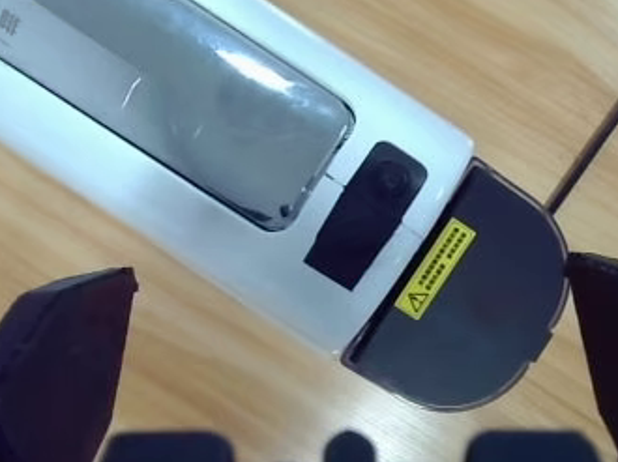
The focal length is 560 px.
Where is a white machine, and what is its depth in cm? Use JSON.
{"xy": [58, 21], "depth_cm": 17.5}
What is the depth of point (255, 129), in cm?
17.9
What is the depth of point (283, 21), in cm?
19.6
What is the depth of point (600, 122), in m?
0.408
